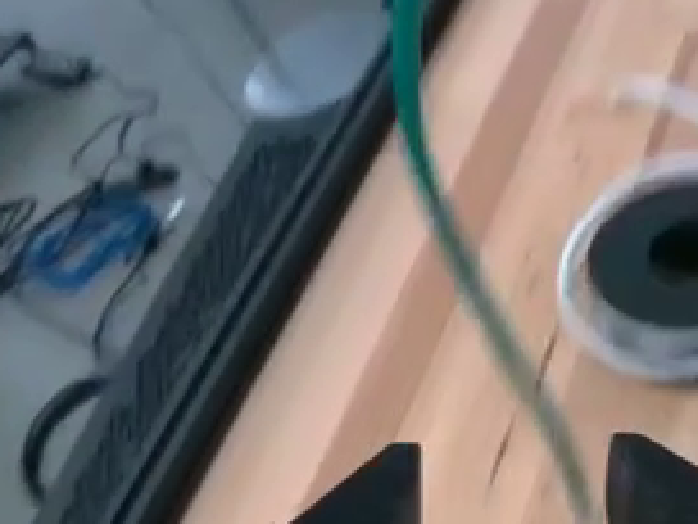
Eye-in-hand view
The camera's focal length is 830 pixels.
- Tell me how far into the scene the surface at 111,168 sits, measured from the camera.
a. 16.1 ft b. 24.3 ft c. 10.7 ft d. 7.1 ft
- d.
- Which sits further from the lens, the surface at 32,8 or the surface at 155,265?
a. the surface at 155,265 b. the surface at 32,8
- b.
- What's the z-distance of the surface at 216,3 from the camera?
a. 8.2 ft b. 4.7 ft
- a.
